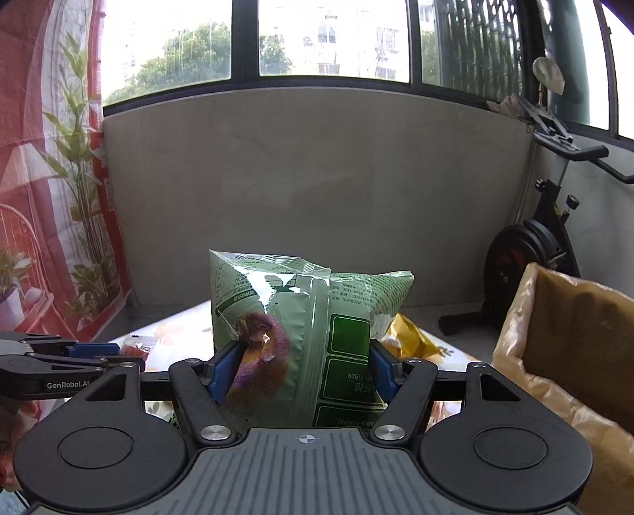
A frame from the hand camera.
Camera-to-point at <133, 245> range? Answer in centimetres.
Approx. 117.1 centimetres
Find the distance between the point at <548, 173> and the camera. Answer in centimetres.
Approx. 96.6 centimetres
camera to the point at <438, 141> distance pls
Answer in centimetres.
Approx. 104.5 centimetres
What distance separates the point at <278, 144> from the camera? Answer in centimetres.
Approx. 103.0 centimetres
